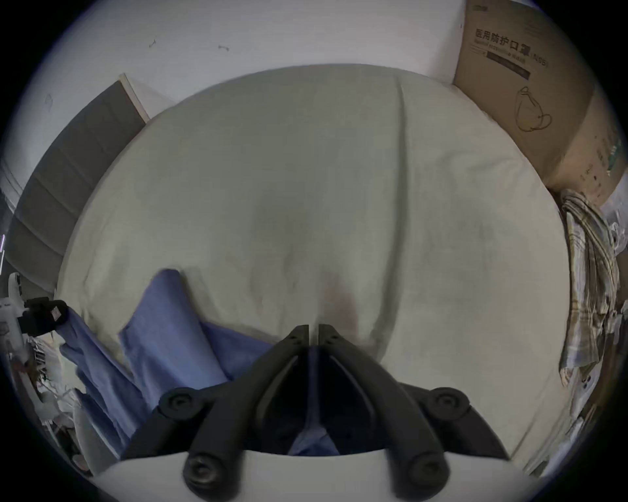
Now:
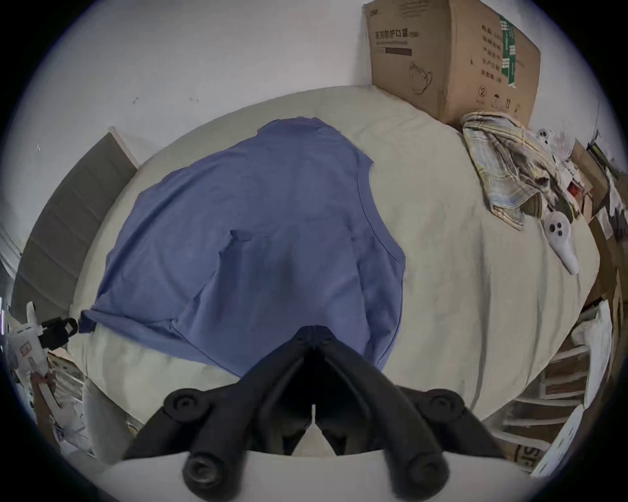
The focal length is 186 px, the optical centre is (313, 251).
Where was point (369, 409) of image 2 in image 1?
on the gripper
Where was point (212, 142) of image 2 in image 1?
[230, 110]
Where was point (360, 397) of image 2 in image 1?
on the gripper
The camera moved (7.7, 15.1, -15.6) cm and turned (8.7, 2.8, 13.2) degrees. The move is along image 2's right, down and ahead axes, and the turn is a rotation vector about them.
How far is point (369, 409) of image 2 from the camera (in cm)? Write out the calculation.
In image 1: it moves with the camera, so can't triangulate
Depth ≈ 4.3 cm
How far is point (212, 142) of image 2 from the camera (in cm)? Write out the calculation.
In image 1: (230, 110)
Lens distortion: too large to triangulate
Depth ≈ 49.1 cm
